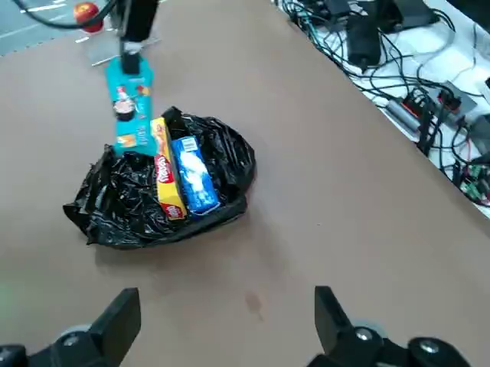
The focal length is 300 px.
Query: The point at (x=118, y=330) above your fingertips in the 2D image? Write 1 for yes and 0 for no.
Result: 0.
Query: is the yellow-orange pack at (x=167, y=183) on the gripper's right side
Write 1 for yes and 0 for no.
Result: 0
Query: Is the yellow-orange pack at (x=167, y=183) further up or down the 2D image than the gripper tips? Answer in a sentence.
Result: In the 2D image, the yellow-orange pack at (x=167, y=183) appears further up.
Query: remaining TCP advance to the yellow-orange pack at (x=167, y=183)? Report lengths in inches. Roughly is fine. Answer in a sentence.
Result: The remaining forward travel before the fingers are even with the yellow-orange pack at (x=167, y=183) is 16 inches.
